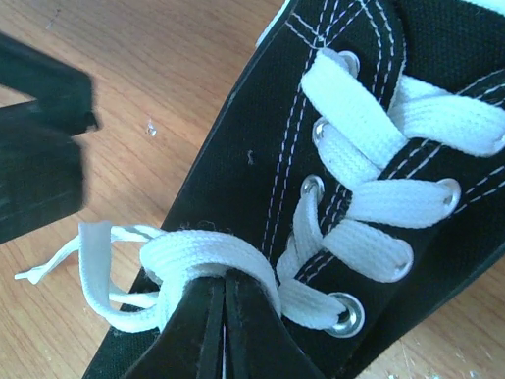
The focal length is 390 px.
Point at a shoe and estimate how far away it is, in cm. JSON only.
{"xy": [364, 163], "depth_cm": 8.4}
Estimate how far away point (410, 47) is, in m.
0.086
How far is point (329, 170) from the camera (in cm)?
9.4
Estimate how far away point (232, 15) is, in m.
0.153
